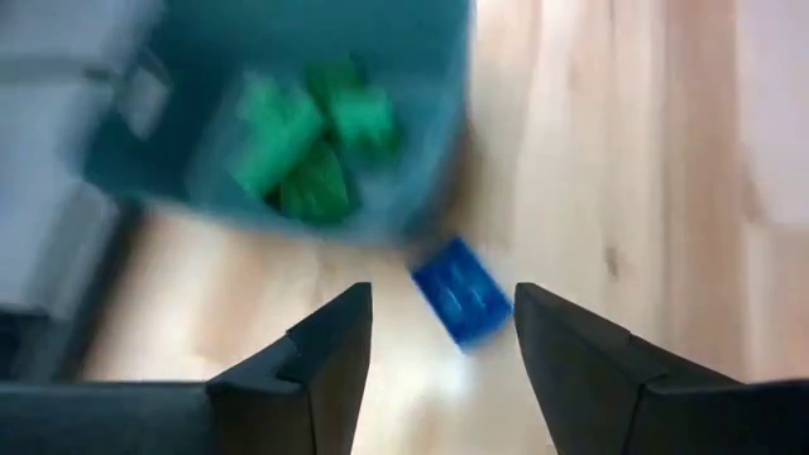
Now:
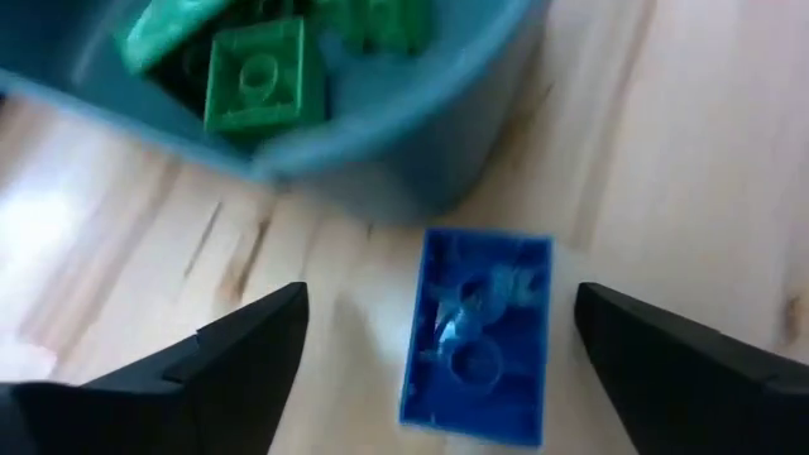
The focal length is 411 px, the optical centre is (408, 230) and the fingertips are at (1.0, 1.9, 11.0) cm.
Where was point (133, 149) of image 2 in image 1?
[233, 235]
